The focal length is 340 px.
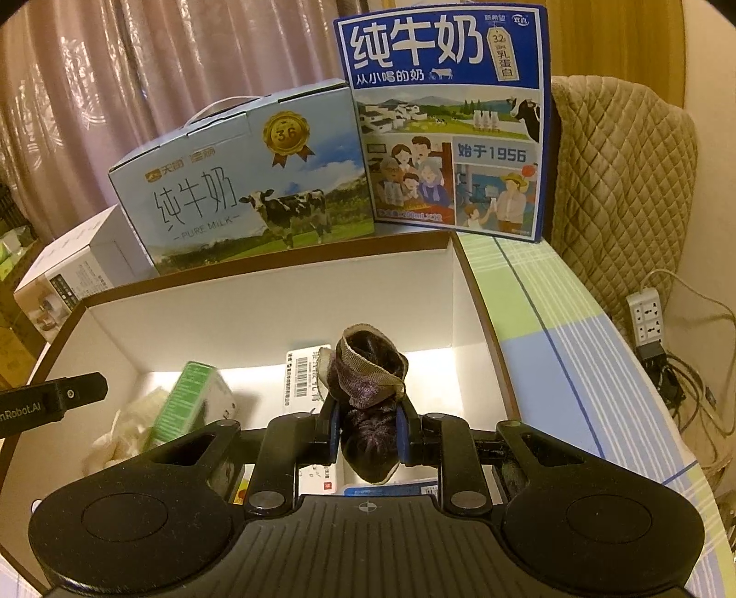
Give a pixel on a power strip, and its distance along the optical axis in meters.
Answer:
(646, 318), 0.530 meters

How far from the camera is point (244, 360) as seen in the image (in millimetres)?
303

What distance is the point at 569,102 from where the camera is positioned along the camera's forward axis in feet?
1.105

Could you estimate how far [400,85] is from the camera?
1.018ft

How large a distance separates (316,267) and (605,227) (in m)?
0.491

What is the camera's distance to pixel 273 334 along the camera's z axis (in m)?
0.278

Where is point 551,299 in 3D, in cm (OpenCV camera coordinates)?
(18.6, -2.0, 31.2)

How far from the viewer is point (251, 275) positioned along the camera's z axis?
23.7 cm

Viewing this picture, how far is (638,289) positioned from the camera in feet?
1.808

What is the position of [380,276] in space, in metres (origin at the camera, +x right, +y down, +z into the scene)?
(0.009, -0.030, 0.237)

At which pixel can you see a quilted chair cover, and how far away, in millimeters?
(617, 193), 417 millimeters

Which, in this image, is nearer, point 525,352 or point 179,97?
point 525,352

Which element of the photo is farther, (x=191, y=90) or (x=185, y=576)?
(x=191, y=90)

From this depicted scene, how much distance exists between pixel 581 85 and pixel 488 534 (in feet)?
1.776

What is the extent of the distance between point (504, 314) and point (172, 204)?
1.197 feet

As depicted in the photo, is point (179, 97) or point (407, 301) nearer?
point (407, 301)

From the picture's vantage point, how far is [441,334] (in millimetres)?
277

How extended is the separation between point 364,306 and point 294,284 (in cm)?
5.4

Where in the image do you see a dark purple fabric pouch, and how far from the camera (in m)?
[368, 382], 0.116 m

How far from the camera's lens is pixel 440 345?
288 mm
